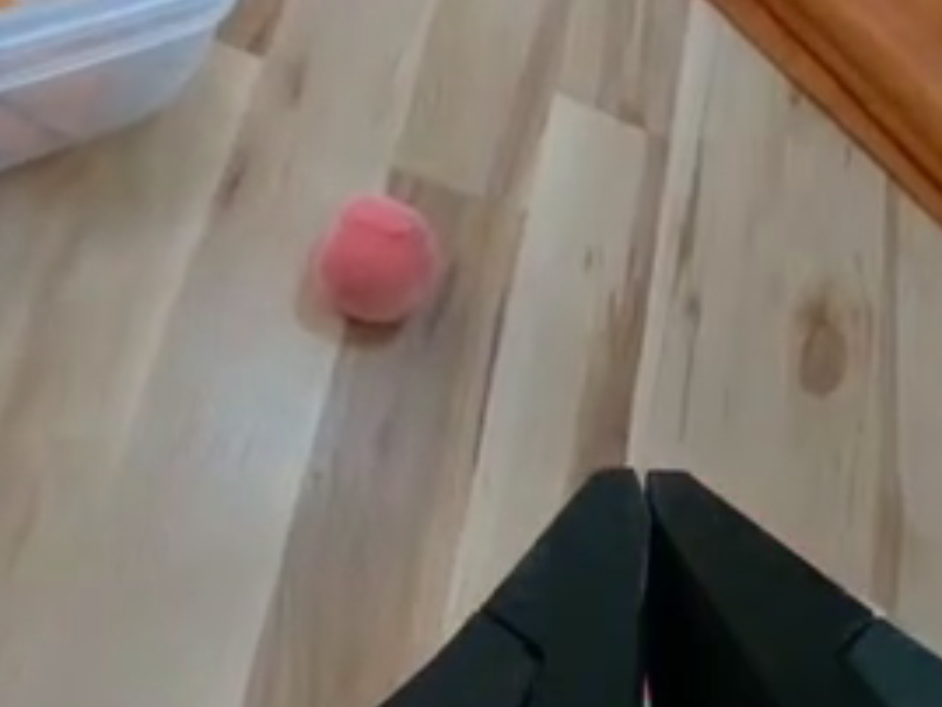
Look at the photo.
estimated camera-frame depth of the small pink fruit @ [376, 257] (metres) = 0.295
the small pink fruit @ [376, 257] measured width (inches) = 1.2
